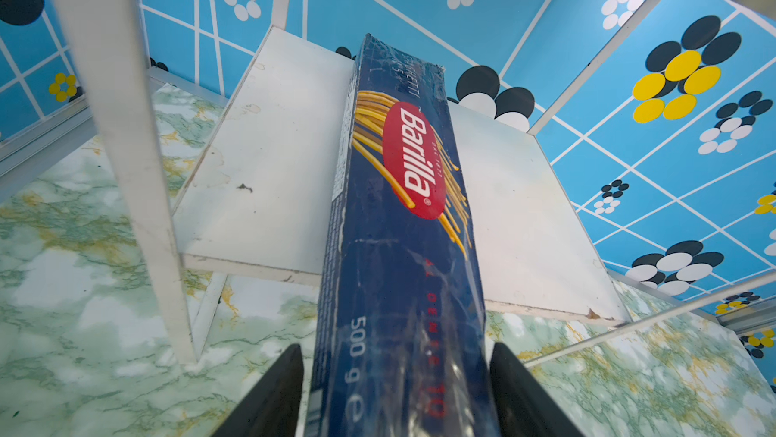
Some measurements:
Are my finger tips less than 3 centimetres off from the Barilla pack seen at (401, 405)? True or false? true
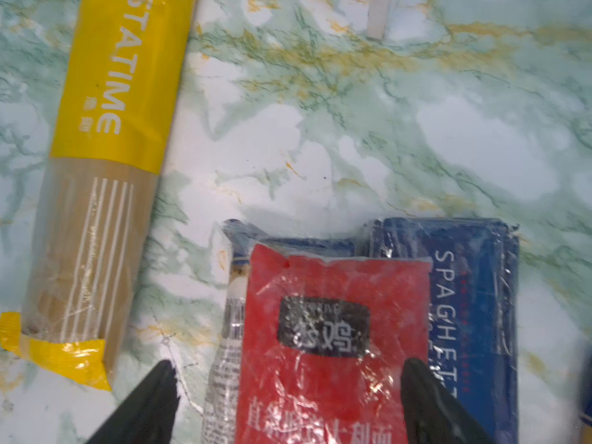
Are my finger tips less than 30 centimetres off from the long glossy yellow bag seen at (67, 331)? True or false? true
